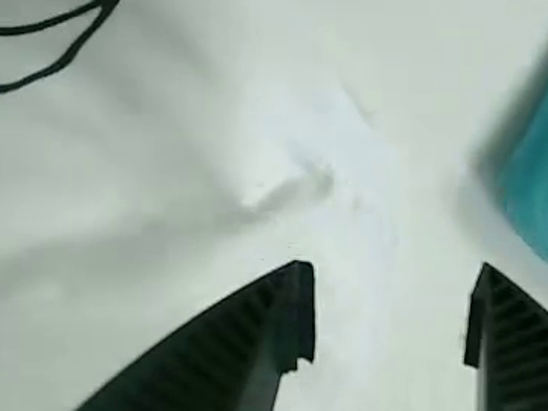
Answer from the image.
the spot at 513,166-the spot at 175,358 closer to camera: the spot at 175,358
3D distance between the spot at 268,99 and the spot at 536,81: 9.1cm
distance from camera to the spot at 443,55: 22.6cm
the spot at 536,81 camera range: 22.8cm
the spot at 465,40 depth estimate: 22.5cm
